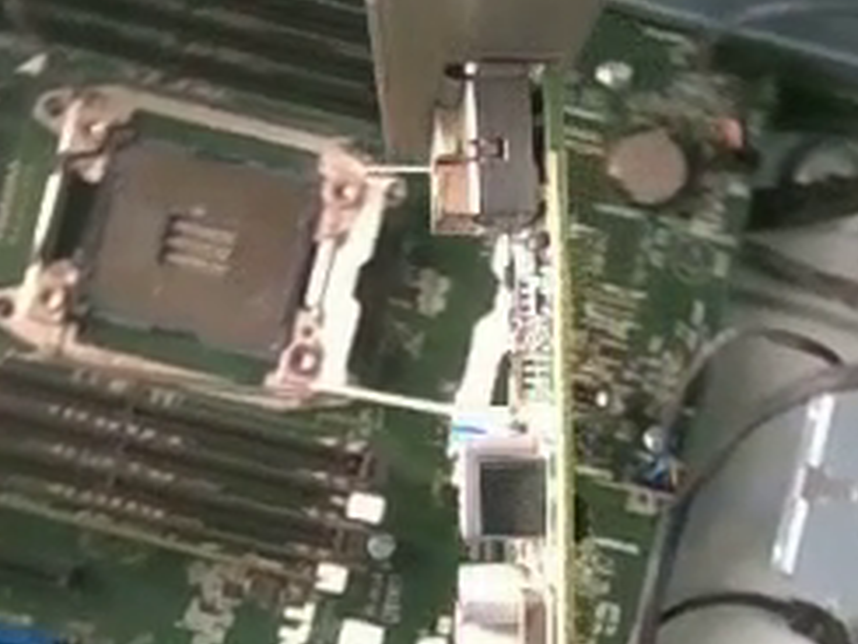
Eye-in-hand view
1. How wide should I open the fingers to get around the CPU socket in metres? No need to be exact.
0.09
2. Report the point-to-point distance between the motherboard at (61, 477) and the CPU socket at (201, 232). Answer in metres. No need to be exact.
0.08
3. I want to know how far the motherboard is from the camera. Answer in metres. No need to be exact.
0.37
